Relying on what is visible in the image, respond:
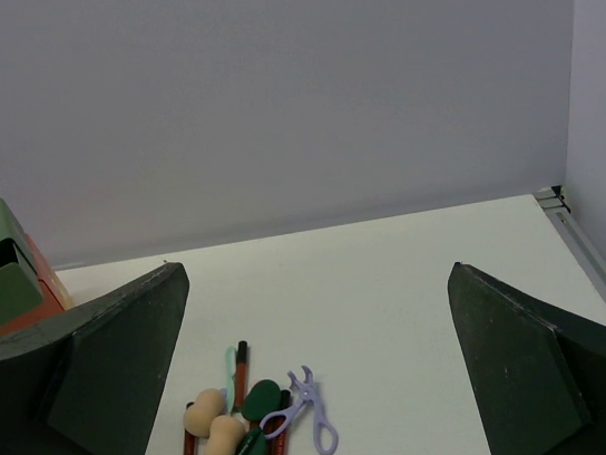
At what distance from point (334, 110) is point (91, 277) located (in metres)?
0.578

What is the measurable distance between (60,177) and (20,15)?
0.946 feet

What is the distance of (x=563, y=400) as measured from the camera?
0.256 feet

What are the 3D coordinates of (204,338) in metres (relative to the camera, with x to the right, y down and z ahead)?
(-0.143, 0.161, 0.648)

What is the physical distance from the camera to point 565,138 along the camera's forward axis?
694mm

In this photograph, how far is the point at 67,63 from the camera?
0.697 meters

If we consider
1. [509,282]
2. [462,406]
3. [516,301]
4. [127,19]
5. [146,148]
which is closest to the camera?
[516,301]

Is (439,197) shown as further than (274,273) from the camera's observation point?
Yes

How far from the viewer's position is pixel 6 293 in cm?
53.3

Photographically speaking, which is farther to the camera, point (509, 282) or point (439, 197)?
point (439, 197)

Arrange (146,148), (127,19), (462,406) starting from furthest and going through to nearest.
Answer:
1. (146,148)
2. (127,19)
3. (462,406)

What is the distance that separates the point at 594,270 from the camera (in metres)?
0.571

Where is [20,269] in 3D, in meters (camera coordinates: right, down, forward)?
(-0.338, 0.050, 0.532)

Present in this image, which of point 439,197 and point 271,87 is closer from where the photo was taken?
point 271,87

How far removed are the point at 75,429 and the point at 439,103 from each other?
0.691 meters

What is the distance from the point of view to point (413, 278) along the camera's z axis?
24.92 inches

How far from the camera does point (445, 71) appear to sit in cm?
65.2

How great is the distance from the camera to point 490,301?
111 millimetres

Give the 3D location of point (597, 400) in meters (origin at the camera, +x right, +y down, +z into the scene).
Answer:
(0.047, 0.027, 0.068)

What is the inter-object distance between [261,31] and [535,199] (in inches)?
20.20

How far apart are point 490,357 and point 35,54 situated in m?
0.812

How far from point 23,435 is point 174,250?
86.3 centimetres

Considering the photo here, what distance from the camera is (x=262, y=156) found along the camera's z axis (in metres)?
0.767
